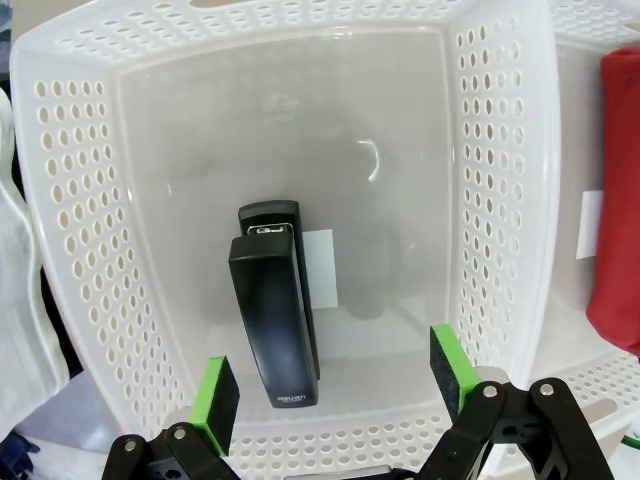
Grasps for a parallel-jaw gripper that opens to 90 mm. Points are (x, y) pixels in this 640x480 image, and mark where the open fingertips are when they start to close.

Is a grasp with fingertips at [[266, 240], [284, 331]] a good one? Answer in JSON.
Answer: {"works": false, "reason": "too_narrow"}

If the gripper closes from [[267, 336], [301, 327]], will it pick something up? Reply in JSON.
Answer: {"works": false, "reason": "too_narrow"}

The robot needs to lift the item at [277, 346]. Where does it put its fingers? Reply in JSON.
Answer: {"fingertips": [[236, 320], [327, 311]]}

